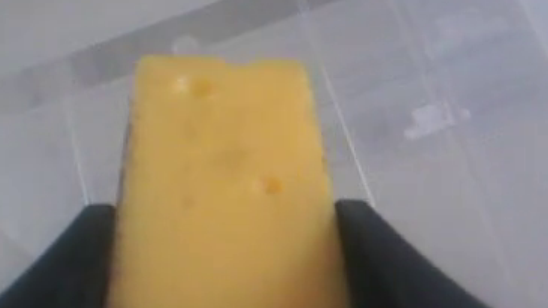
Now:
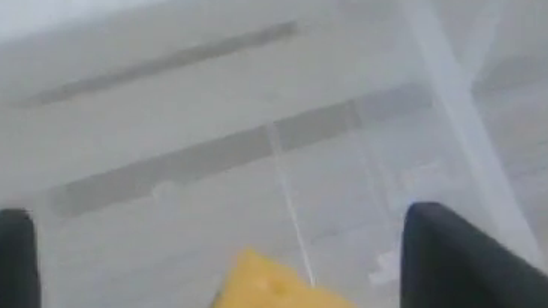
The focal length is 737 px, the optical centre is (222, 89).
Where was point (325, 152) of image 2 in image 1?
[353, 3]
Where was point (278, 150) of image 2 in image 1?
[304, 4]
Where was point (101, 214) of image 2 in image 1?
[128, 79]
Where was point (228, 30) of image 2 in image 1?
out of view
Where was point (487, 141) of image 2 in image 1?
out of view
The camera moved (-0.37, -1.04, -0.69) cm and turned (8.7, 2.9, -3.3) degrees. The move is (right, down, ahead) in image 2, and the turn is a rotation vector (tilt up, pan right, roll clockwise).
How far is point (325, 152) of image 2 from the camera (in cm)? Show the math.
In image 1: (353, 3)
Lens distortion: small
With the camera's turn undone = (353, 3) rotated by (-8.7, -2.9, 3.3) degrees = (316, 122)
Disparity in y = 122 − 152 = -30 px
Pixels from centre = 122 − 89 = 33 px
Depth = (focal length × move down − pixels from centre × move ahead) ÷ disparity = (737 × (-1.04) − 33 × (-0.69)) ÷ (-30) = (-766.48 − (-22.77)) ÷ (-30) = -743.71 ÷ (-30) = 24.8 cm
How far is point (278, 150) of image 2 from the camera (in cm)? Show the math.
In image 1: (304, 4)
Lens distortion: small
With the camera's turn undone = (304, 4) rotated by (-8.7, -2.9, 3.3) degrees = (268, 120)
Disparity in y = 120 − 150 = -30 px
Pixels from centre = 120 − 89 = 31 px
Depth = (focal length × move down − pixels from centre × move ahead) ÷ disparity = (737 × (-1.04) − 31 × (-0.69)) ÷ (-30) = (-766.48 − (-21.39)) ÷ (-30) = -745.09 ÷ (-30) = 24.8 cm
